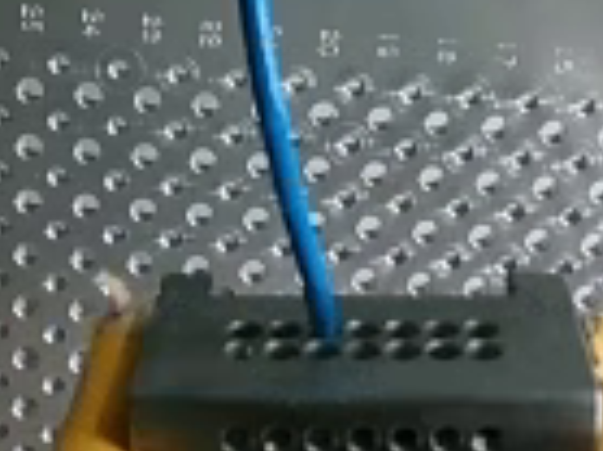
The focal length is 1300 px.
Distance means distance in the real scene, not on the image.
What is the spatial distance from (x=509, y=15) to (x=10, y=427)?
236 mm

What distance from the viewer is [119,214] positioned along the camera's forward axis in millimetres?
460

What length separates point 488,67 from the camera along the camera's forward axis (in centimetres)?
43.9

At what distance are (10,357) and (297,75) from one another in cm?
14.8

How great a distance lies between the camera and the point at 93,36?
43.9 centimetres

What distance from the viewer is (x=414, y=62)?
43.9 centimetres

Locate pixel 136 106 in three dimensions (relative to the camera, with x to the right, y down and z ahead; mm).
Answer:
(-56, -41, 447)

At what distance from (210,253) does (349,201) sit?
0.173ft

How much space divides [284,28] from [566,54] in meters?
0.096

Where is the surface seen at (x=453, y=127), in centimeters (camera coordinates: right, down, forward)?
(5.2, -3.4, 44.6)

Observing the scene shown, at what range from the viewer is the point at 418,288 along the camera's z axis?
468 millimetres

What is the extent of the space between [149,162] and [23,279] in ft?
0.207

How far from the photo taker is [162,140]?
1.479ft

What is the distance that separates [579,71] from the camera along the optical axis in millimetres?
439

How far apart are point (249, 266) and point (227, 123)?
0.053 metres

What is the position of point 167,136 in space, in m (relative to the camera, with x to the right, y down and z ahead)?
(-0.046, -0.031, 0.450)

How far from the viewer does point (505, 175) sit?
451 mm

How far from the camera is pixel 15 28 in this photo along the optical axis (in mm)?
438
